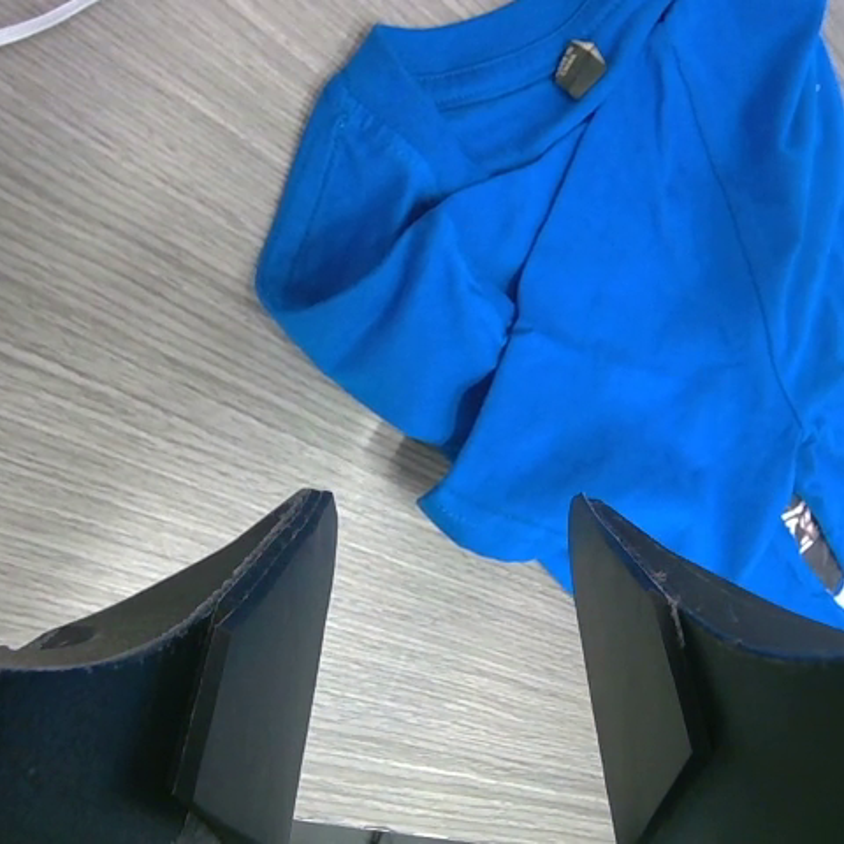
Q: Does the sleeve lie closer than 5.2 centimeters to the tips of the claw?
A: no
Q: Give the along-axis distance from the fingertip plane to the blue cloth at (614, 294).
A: 13.0 centimeters
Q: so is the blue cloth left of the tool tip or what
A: no
